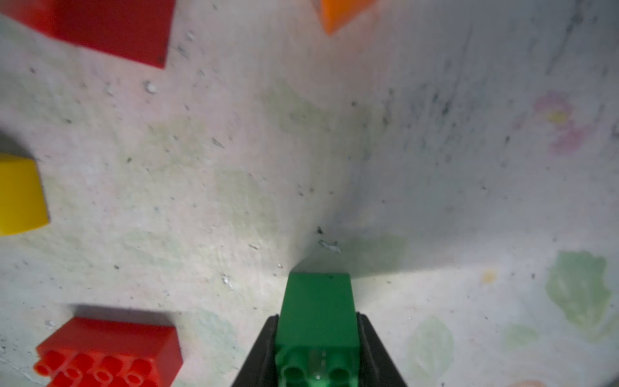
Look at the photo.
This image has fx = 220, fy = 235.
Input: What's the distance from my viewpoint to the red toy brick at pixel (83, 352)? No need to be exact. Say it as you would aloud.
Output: One hundred eighteen millimetres
